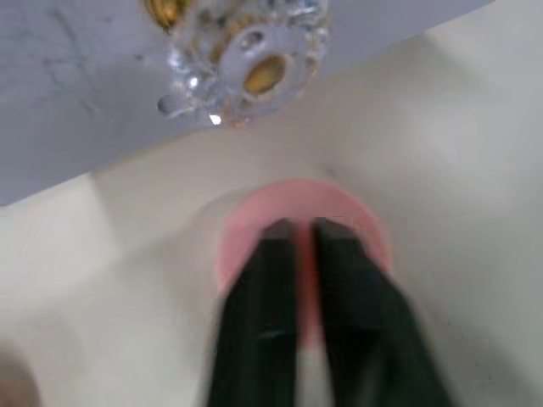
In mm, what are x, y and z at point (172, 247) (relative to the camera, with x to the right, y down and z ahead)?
(-35, 16, 119)

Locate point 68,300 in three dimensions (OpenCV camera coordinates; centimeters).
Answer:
(-6.8, 3.3, 11.2)

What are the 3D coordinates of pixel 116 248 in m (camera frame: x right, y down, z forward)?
(-0.055, 0.017, 0.119)

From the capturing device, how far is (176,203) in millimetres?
126

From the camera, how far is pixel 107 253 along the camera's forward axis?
118mm

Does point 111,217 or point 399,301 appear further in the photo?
point 111,217

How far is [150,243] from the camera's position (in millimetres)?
120

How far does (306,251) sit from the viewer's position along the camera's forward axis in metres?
0.102

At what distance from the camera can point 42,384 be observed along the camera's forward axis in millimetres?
102

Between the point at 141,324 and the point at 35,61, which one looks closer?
the point at 35,61

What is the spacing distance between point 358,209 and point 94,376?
101mm

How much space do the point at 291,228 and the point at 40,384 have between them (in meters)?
0.092

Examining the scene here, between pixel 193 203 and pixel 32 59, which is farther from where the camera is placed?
pixel 193 203

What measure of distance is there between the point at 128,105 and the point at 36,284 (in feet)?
0.251

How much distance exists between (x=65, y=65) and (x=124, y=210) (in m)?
0.066

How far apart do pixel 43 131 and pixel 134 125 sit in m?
0.020

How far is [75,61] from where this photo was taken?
0.068 meters

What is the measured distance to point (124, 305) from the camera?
0.111 metres

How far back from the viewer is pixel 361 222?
0.114 metres

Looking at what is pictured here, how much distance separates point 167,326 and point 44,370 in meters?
0.040

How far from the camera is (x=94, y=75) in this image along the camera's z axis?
7.2cm
